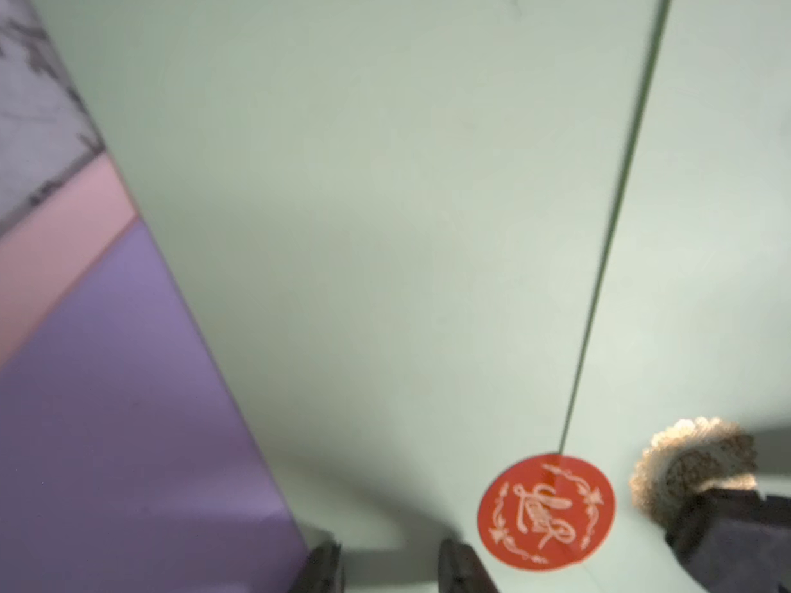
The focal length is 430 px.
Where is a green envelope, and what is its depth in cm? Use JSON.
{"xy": [365, 113], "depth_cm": 6.6}
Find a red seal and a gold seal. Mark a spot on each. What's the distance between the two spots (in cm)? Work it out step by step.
Red seal: pixel (549, 502), depth ≈ 9.2 cm
Gold seal: pixel (698, 454), depth ≈ 9.3 cm
Gap across the image ≈ 3.4 cm
Depth gap = 9.3 - 9.2 = 0.1 cm
Straight-line distance = sqrt(gap across the image^2 + depth gap^2) = sqrt(3.4^2 + 0.1^2) = 3.4 cm
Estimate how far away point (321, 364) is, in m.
0.07
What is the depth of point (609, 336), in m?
0.08
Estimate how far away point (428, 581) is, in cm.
9.4
